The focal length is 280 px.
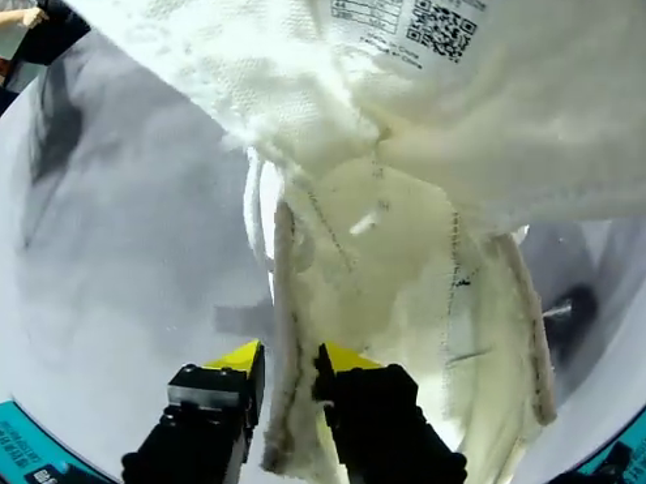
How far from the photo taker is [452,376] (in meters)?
0.132

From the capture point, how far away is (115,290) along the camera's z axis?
0.535 feet

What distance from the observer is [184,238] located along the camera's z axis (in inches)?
6.33

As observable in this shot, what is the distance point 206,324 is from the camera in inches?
6.10

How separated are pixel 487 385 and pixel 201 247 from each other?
0.639 ft

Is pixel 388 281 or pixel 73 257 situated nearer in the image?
pixel 388 281

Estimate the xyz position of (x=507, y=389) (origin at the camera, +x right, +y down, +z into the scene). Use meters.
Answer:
(0.113, 0.088, 0.122)

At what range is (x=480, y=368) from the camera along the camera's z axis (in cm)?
12.9

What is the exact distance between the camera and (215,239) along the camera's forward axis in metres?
0.159

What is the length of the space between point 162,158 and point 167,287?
0.302 feet

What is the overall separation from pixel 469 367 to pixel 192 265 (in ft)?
0.583

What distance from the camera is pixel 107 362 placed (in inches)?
6.28

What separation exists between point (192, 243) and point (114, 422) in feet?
0.636

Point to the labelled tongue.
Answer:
(422,11)

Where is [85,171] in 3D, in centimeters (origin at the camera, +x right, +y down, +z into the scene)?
(-21.5, -6.6, 17.7)

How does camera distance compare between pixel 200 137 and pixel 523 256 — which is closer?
pixel 523 256

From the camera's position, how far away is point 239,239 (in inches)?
6.20
